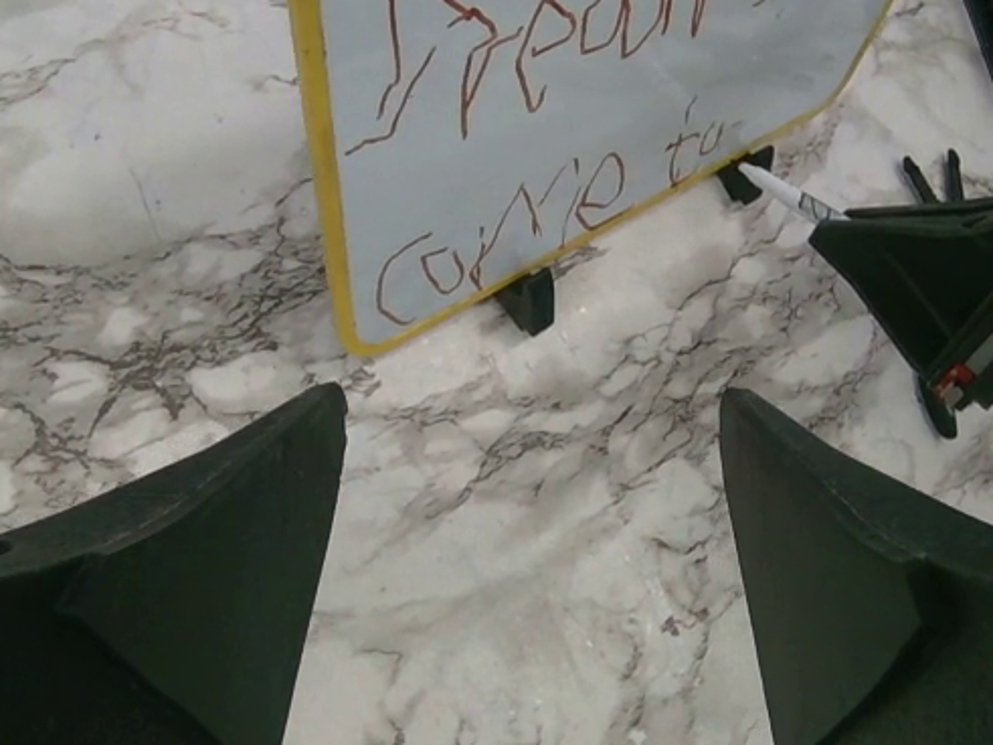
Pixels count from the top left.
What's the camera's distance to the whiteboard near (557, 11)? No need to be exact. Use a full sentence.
From the lens, the whiteboard is about 226 millimetres away.
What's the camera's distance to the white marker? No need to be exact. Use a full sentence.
From the lens, the white marker is about 358 millimetres away.
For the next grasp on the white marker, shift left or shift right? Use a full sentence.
The lateral correction needed for the white marker is to the right.
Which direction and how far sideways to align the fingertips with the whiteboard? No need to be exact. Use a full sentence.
To be in line with the whiteboard, the fingertips should slide 4 millimetres to the right.
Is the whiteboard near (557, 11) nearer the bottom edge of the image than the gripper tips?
No.
